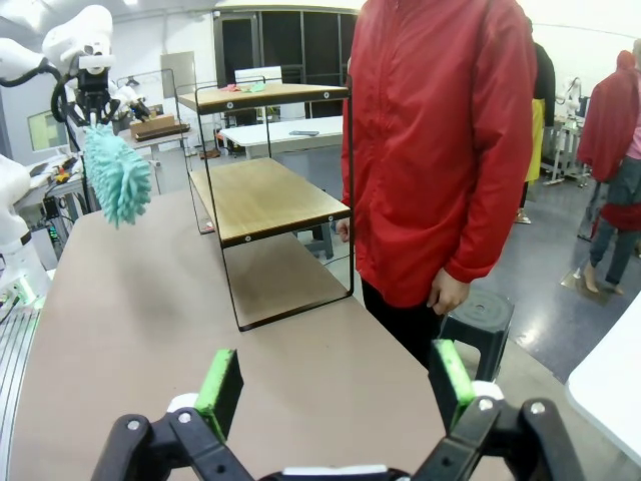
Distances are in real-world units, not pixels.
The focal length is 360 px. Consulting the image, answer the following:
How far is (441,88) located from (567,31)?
19.775ft

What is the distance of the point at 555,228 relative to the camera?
249.3cm

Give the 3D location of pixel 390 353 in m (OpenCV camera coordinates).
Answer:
(0.100, 0.148, 0.498)

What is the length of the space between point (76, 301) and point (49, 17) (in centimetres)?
596.6

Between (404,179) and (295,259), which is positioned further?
(295,259)

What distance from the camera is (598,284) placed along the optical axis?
1.796 m

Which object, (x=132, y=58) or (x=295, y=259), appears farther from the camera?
(x=132, y=58)

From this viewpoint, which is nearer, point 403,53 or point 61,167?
point 403,53

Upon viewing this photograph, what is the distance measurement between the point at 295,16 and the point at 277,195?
727.4 cm

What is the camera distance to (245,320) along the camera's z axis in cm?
57.6

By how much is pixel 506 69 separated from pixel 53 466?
2.776 ft

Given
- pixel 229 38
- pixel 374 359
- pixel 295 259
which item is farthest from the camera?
pixel 229 38

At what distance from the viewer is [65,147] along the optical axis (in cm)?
250.2

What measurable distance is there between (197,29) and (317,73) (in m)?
2.833

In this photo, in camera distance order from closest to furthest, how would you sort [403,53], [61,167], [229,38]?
[403,53], [61,167], [229,38]

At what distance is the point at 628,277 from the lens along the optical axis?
1.829m

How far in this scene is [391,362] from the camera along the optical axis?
0.481m

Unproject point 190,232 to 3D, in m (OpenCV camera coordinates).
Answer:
(-0.329, -0.043, 0.874)

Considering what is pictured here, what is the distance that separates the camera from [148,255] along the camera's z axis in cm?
78.1

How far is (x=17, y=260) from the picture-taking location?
30.35 inches

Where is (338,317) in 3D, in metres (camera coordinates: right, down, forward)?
(0.028, 0.108, 0.574)

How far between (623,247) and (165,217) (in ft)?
7.401

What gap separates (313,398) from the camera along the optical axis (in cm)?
43.2
